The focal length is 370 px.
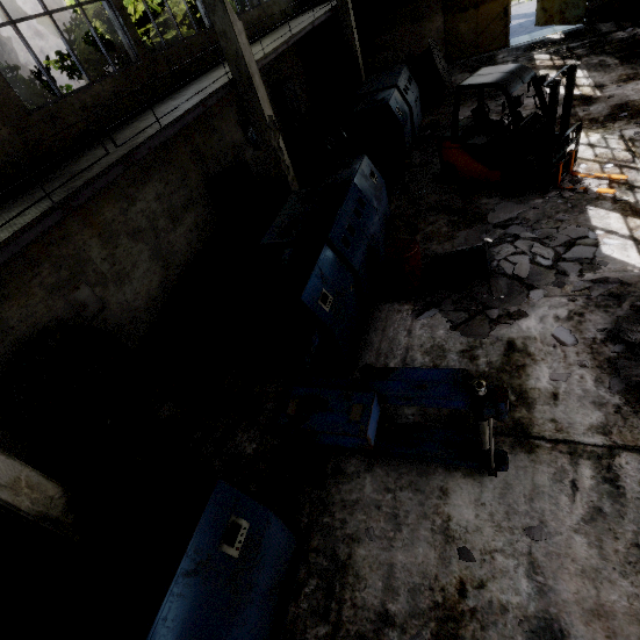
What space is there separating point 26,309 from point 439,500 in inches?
305

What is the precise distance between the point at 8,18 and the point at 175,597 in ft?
32.2

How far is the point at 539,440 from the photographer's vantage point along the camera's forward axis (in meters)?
4.95

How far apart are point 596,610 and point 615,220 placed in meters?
6.77

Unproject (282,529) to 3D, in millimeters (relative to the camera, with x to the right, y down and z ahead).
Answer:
(-460, 2508, 4414)

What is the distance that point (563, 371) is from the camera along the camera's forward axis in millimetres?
5546

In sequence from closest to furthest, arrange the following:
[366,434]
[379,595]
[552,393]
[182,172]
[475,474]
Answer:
[366,434]
[379,595]
[475,474]
[552,393]
[182,172]

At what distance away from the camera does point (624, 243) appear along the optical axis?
6995 millimetres

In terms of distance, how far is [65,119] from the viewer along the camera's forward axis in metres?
7.50

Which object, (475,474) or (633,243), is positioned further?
(633,243)

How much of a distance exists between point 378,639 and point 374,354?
13.0 ft

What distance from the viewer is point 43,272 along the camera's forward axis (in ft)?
23.2

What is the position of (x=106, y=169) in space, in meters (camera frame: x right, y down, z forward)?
(-3.35, -2.35, 5.66)

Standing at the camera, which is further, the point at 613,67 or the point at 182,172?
the point at 613,67

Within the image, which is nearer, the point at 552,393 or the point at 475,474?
the point at 475,474

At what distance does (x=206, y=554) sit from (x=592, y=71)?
17324 mm

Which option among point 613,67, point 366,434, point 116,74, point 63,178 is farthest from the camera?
point 613,67

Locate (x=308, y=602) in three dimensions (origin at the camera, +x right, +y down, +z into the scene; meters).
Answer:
(-0.15, 3.32, 4.33)

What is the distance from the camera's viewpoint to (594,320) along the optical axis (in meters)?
6.02

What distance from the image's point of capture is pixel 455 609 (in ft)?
13.0

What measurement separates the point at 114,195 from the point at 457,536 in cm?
939

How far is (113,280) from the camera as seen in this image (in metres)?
8.47

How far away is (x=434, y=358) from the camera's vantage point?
20.8ft
